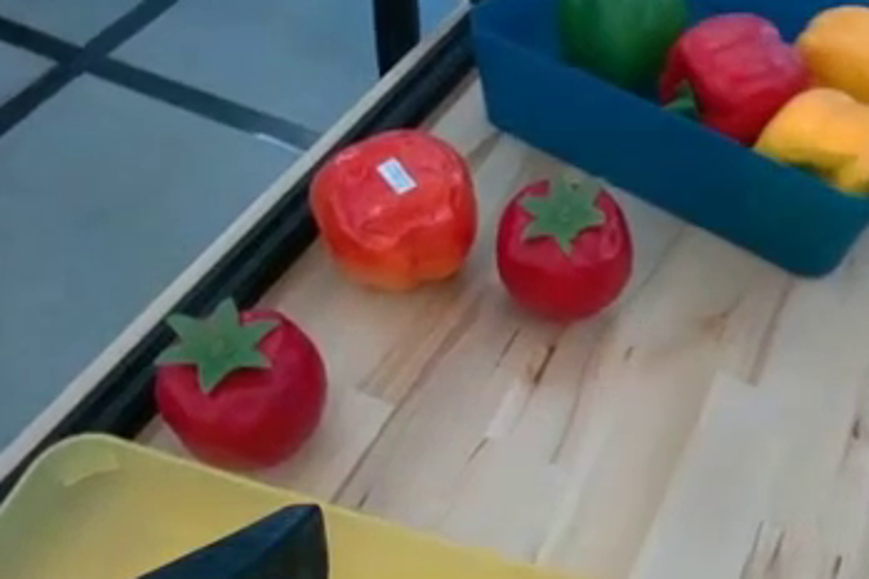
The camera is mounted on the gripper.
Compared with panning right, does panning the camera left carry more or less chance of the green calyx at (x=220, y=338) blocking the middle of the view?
more

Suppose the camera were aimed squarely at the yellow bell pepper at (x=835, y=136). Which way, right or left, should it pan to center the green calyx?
left

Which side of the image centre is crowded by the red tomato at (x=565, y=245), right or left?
right

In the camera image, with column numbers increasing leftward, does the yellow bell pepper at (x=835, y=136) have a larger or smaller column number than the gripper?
smaller

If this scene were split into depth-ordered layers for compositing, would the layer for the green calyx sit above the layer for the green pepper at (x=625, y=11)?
yes

